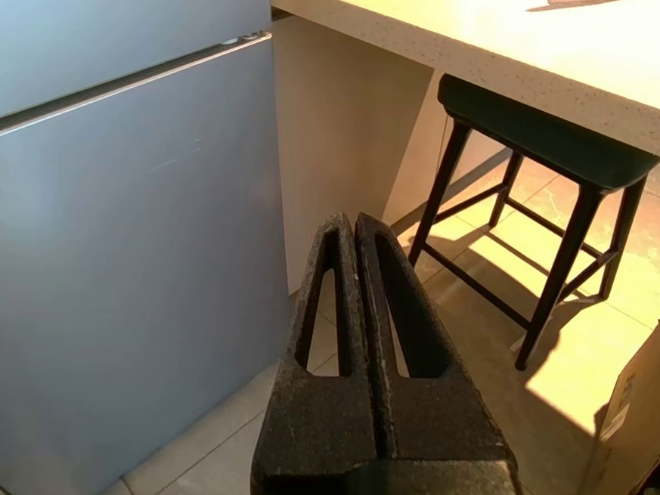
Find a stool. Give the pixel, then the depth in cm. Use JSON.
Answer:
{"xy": [544, 152], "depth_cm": 88.7}

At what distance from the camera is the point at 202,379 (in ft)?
3.40

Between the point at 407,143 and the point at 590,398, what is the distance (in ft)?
2.70

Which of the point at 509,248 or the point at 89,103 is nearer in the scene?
the point at 89,103

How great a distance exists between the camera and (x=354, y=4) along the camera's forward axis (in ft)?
2.04

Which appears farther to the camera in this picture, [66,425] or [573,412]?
[573,412]

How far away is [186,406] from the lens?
104.2 centimetres

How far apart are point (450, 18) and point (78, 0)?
0.43m

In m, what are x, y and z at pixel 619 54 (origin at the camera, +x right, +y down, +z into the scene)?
(0.309, -0.207, 0.519)

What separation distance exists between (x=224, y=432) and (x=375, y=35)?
890mm

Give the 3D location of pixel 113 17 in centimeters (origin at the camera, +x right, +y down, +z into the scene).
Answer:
(-25.1, -26.6, 54.3)

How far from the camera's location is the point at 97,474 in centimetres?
93.8

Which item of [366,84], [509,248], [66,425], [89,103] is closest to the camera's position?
[89,103]

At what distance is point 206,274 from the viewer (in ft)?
2.87

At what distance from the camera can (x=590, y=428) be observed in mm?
1192

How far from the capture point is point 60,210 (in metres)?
0.61

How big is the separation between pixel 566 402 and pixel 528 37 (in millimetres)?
1003

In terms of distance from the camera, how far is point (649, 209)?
1.72m
